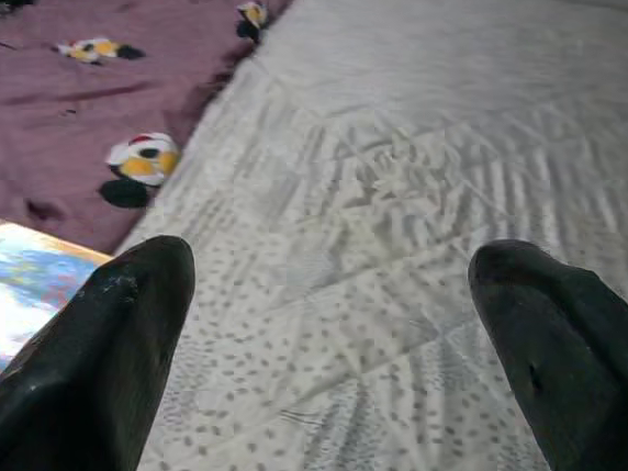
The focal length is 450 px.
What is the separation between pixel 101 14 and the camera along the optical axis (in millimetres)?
828

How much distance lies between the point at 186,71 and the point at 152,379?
0.70 meters

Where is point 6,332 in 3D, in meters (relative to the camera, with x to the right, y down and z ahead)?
(-0.259, 0.081, 0.371)

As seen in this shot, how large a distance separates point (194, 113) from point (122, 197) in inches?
7.79

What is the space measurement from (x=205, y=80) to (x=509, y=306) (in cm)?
68.3

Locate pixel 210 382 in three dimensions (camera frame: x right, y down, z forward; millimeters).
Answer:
(-89, 126, 382)

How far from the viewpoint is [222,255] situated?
480 mm

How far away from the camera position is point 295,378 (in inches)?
15.29

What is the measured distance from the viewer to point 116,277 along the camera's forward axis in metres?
0.07

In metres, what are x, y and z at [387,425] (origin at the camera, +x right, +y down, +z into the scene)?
(0.059, 0.155, 0.366)

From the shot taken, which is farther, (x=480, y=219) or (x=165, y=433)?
(x=480, y=219)

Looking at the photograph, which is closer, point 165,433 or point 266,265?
point 165,433

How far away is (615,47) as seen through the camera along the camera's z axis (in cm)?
94.5

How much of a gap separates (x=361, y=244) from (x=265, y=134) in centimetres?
23.9

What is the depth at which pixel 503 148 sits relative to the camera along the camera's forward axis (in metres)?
0.65

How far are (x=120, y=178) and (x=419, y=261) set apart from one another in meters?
0.36

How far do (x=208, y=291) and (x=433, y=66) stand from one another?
621mm

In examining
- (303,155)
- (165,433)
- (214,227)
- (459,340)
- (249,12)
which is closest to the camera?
(165,433)

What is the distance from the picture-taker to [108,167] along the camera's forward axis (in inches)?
20.90

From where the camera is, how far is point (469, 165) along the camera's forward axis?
0.62 metres

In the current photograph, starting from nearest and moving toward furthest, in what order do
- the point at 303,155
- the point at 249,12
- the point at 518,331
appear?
the point at 518,331, the point at 303,155, the point at 249,12

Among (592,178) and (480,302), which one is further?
(592,178)

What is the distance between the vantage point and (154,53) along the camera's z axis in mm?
740
